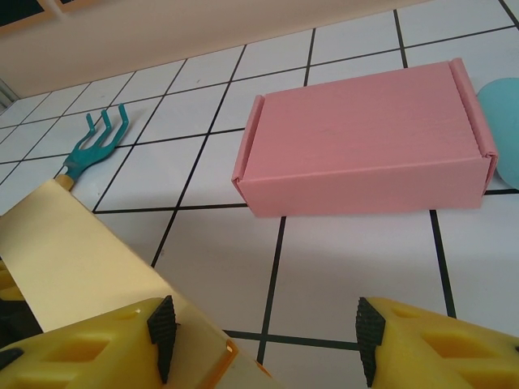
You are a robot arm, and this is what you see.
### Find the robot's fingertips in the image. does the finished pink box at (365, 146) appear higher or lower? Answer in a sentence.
The finished pink box at (365, 146) is higher in the image.

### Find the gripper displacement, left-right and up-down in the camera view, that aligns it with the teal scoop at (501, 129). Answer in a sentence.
The horizontal and vertical correction to target the teal scoop at (501, 129) is 160 mm to the right and 19 mm up.

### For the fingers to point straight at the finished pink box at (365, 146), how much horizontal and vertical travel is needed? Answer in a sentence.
For a straight-on approach to the finished pink box at (365, 146), shift the end effector 64 mm to the right and 12 mm up.

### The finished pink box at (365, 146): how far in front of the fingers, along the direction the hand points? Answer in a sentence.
The finished pink box at (365, 146) lies ahead of the gripper tips, along the gripper axis, by 127 mm.

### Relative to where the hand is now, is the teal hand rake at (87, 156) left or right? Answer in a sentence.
Relative to the end effector, the teal hand rake at (87, 156) falls on the left.

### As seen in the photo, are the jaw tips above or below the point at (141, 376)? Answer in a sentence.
The jaw tips appear above the point at (141, 376) in the photo.

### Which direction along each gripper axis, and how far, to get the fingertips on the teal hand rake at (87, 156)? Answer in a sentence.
Shift 210 mm to the left, 53 mm down and 297 mm forward.

